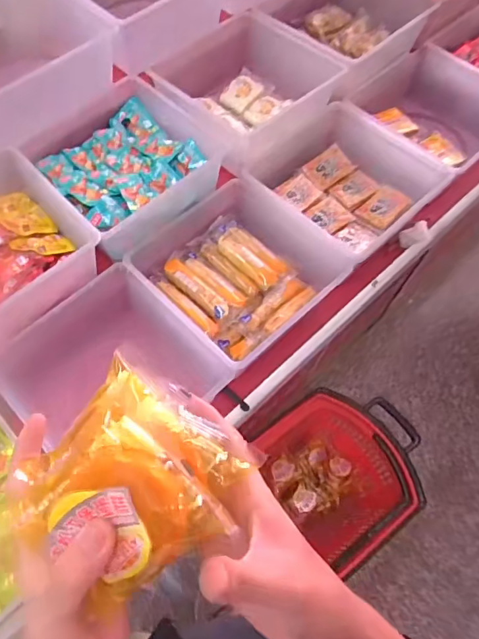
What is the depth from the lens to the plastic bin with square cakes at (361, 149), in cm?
93.8
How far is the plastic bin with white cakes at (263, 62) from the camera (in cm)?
99.2
